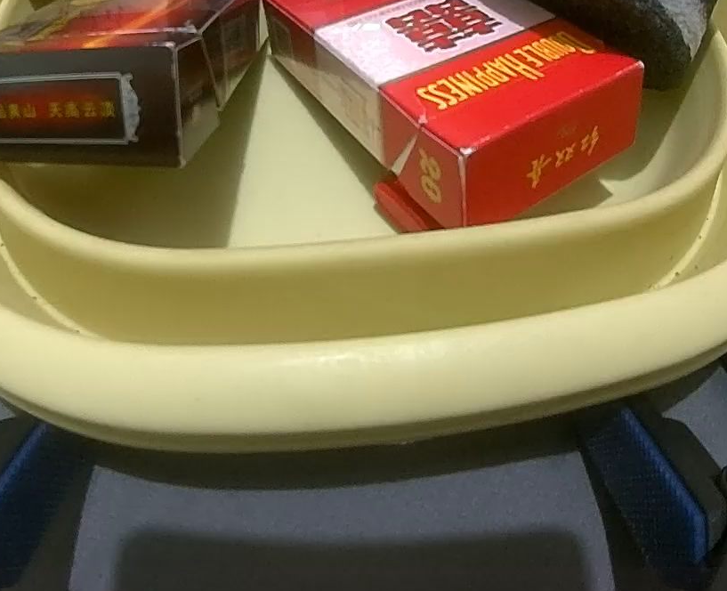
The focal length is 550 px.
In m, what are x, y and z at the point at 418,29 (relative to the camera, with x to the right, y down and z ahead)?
(0.014, -0.061, 0.114)

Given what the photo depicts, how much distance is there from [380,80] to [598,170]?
0.06 m

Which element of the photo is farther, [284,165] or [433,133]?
[284,165]

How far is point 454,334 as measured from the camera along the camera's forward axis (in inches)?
3.01

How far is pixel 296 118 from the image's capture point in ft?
0.46

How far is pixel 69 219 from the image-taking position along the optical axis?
4.23 inches

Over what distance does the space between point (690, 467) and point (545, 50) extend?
0.09 meters

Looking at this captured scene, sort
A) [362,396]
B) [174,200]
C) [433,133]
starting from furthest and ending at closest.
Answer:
[174,200] → [433,133] → [362,396]

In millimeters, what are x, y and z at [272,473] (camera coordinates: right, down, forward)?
(-17, 36, 102)

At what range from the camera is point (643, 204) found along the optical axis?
0.312ft

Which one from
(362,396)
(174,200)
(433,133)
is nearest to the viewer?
(362,396)

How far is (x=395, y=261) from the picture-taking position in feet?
0.30

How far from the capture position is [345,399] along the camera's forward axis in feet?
0.24

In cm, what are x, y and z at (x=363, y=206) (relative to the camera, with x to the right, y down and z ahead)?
(0.0, -2.1, 12.7)

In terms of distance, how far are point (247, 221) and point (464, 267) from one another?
0.06m

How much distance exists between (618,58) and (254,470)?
0.12m

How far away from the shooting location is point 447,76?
0.338 ft

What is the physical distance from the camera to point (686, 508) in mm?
70

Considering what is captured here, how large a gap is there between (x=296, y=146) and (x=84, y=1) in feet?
0.22

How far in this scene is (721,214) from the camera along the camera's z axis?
0.354 feet

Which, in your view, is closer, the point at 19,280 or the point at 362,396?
the point at 362,396

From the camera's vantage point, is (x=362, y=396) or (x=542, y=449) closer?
(x=362, y=396)
